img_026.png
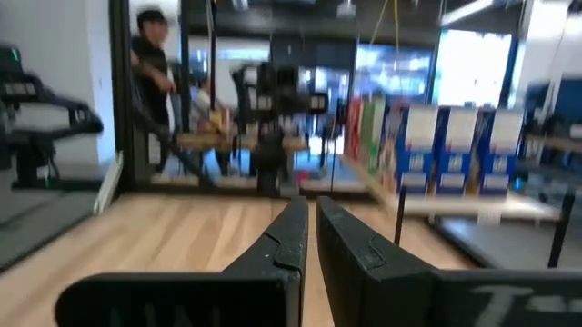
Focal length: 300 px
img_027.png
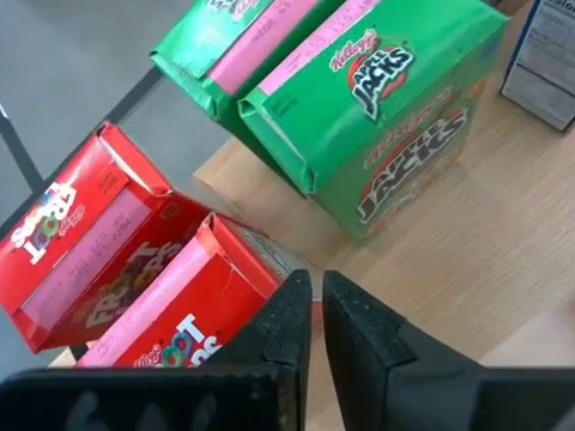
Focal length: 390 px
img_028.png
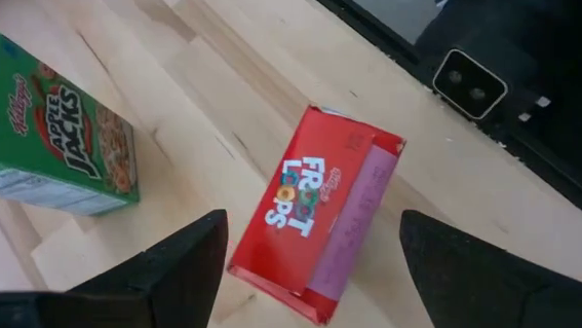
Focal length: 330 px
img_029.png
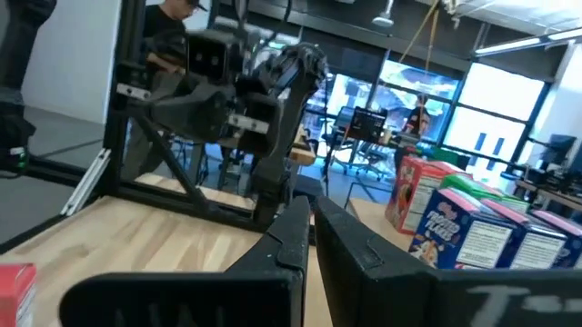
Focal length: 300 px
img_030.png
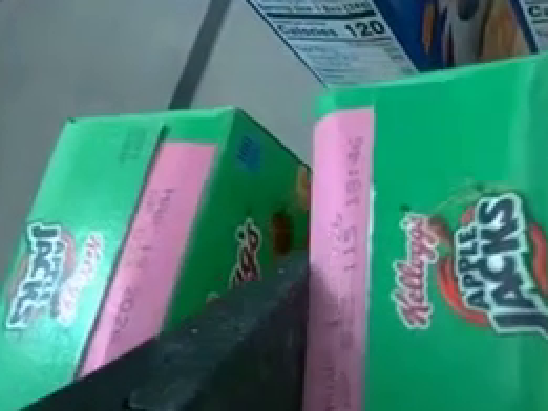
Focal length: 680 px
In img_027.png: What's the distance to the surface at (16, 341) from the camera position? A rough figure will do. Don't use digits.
one hundred fifty-one centimetres
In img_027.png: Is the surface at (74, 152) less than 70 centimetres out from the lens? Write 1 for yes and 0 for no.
0
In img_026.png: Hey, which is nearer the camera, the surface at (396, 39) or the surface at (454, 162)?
the surface at (454, 162)
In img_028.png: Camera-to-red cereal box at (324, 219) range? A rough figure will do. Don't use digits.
eleven centimetres
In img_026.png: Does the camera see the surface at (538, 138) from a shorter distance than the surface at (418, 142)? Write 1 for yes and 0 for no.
0
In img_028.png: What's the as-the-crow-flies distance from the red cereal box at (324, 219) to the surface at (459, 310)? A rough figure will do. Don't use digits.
five centimetres
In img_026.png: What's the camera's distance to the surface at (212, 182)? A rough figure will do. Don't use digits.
seventy-six centimetres
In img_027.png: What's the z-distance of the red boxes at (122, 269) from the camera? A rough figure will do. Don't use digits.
fourteen centimetres
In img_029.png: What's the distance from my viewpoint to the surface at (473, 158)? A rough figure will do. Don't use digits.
four hundred fifty-four centimetres
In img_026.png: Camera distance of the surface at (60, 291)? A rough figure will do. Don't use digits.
thirty-eight centimetres
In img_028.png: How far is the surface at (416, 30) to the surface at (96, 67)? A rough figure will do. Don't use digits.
twenty-nine centimetres
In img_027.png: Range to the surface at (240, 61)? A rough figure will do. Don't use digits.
twelve centimetres
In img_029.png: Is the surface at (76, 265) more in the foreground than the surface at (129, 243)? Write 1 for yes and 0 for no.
1
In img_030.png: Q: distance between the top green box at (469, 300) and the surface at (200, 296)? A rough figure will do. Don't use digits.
five centimetres
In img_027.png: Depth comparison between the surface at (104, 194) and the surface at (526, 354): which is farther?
the surface at (526, 354)
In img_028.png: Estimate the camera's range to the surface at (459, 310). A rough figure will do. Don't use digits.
eight centimetres
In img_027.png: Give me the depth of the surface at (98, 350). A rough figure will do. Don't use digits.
twelve centimetres
